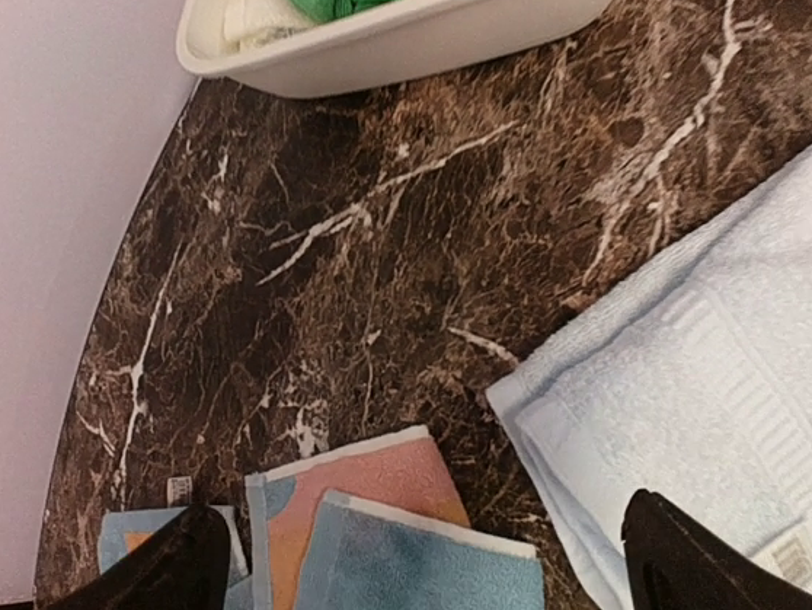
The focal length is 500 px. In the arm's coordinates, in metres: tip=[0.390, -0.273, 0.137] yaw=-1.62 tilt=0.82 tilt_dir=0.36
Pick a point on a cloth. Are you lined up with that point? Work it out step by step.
Cloth: at (377, 558)
Going straight down, the gripper lands at: (533, 476)
Offset right in the picture: about -0.065 m
Offset up in the picture: about -0.036 m
Picture right, in the arm's axes = (cos(yaw), sin(yaw)) = (cos(-1.62), sin(-1.62)) = (-0.049, -0.999)
Picture up, in the arm's axes = (-sin(yaw), cos(yaw)) = (0.999, -0.049)
Move = offset right * picture right + offset up * picture up = -0.065 * (-0.049, -0.999) + (-0.036) * (0.999, -0.049) = (-0.033, 0.067) m
Goal = tip + move = (0.390, -0.273) + (-0.033, 0.067) = (0.357, -0.206) m
Distance to move = sqrt((-0.033)^2 + 0.067^2) = 0.075 m
Lined up (within 0.02 m)? 0.075 >= 0.02, so no
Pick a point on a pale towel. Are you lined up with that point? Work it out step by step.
Pale towel: at (261, 15)
Going straight down, the gripper lands at: (533, 476)
Offset right in the picture: about -0.122 m
Offset up in the picture: about 0.247 m
Picture right, in the arm's axes = (cos(yaw), sin(yaw)) = (cos(-1.62), sin(-1.62)) = (-0.049, -0.999)
Picture up, in the arm's axes = (-sin(yaw), cos(yaw)) = (0.999, -0.049)
Move = offset right * picture right + offset up * picture up = -0.122 * (-0.049, -0.999) + 0.247 * (0.999, -0.049) = (0.253, 0.110) m
Goal = tip + move = (0.390, -0.273) + (0.253, 0.110) = (0.643, -0.163) m
Distance to move = sqrt(0.253^2 + 0.110^2) = 0.276 m
Lined up (within 0.02 m)? 0.276 >= 0.02, so no
